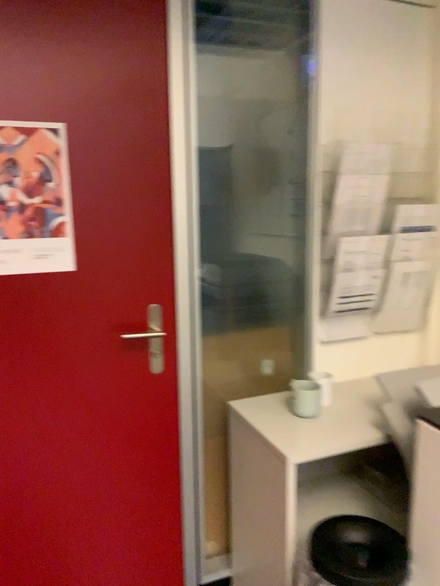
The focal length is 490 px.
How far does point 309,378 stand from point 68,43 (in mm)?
1343

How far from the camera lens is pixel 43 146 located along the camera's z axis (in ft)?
4.57

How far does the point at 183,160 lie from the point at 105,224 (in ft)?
1.06

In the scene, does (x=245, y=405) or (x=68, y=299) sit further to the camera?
(x=245, y=405)

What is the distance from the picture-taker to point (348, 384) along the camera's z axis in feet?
5.95

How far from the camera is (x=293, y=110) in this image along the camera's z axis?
178 cm

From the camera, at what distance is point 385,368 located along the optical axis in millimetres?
1985

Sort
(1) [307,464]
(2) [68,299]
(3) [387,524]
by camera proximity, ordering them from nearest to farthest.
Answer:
(2) [68,299] < (3) [387,524] < (1) [307,464]

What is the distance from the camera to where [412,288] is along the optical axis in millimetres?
1926

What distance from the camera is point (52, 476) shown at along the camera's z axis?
154cm

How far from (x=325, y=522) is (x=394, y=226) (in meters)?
1.06

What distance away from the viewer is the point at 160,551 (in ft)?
5.67

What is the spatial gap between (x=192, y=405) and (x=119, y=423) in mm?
262

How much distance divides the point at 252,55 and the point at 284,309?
3.54 feet

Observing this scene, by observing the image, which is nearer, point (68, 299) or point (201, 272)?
point (68, 299)

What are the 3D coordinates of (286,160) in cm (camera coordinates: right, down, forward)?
(25, -47, 181)

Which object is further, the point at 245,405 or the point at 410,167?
the point at 410,167

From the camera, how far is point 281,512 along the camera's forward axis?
1377 millimetres

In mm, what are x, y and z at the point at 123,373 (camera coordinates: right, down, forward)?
(-309, 281, 1588)

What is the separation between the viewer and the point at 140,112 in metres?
1.48

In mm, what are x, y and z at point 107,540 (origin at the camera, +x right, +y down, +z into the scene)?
(-373, 851, 1642)

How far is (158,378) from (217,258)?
0.48 m

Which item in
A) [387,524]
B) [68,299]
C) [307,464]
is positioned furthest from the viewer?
[307,464]
